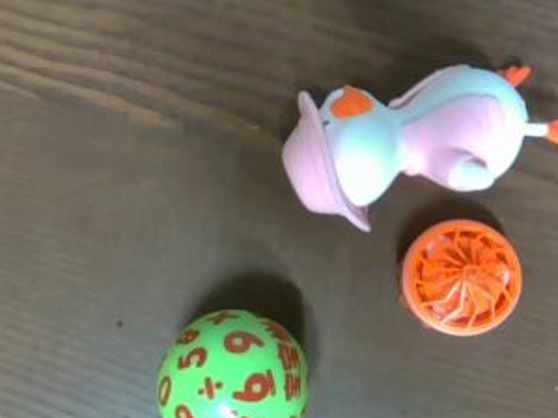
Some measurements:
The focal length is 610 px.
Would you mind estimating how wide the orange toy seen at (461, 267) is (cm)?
about 5.2 cm
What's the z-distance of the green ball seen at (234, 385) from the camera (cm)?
about 23.5 cm
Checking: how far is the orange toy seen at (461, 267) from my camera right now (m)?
about 0.270 m
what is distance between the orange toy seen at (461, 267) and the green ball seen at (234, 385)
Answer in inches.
about 4.6 in
